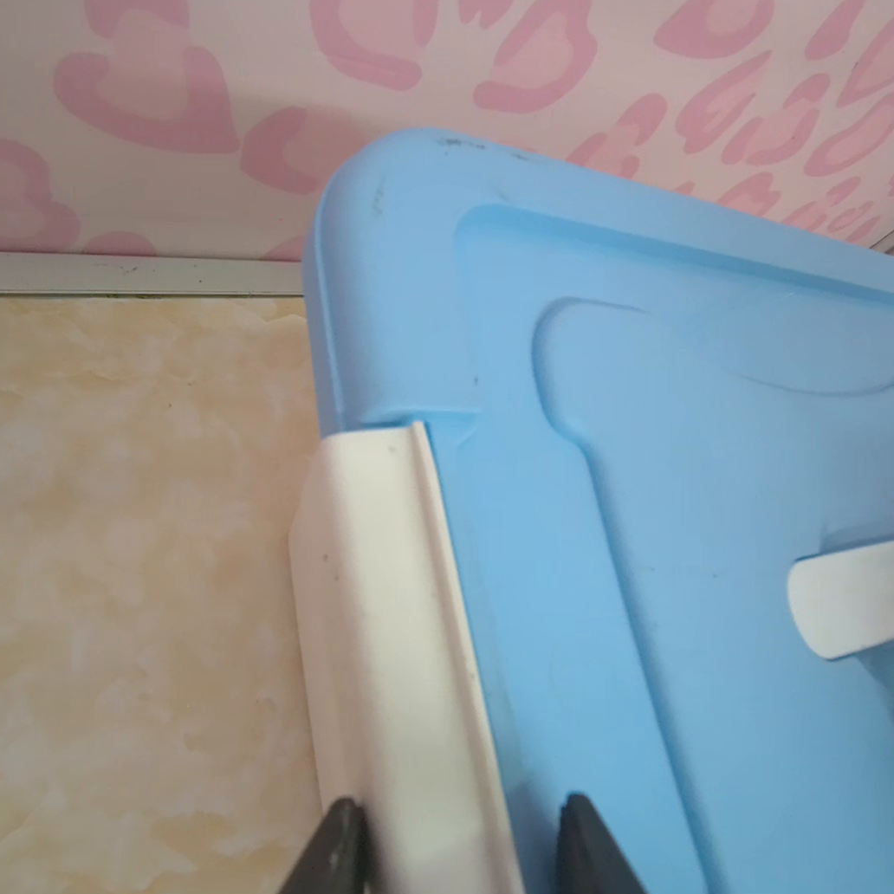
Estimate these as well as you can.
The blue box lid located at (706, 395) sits 118 mm from the gripper's fingertips.
